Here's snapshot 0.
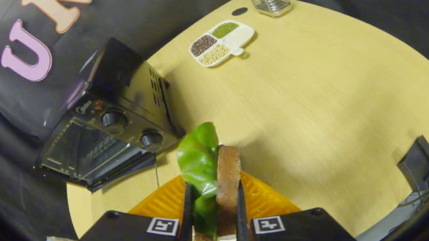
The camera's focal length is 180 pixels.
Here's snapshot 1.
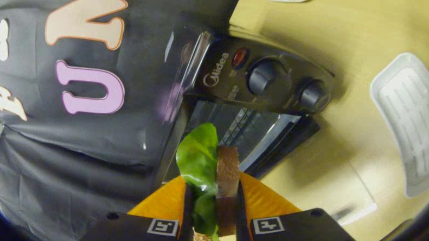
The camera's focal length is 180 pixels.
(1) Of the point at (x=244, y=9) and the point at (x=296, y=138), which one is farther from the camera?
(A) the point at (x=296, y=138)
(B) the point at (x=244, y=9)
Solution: B
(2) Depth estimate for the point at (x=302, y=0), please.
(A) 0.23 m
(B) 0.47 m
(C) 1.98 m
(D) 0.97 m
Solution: A
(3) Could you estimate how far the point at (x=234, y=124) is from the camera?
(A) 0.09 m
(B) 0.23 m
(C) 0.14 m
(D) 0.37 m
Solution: D
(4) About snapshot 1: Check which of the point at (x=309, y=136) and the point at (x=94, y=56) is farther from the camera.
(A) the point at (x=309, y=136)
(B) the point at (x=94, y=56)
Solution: B
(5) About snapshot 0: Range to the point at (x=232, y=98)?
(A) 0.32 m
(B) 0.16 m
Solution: A
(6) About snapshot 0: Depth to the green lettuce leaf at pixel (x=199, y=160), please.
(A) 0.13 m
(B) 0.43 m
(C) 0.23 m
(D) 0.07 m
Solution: A
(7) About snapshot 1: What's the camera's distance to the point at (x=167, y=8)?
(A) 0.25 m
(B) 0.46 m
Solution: B
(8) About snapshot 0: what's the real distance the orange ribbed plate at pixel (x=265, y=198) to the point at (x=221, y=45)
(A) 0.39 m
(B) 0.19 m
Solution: A
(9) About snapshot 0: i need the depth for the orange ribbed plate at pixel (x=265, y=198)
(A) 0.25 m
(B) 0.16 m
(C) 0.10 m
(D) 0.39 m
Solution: C
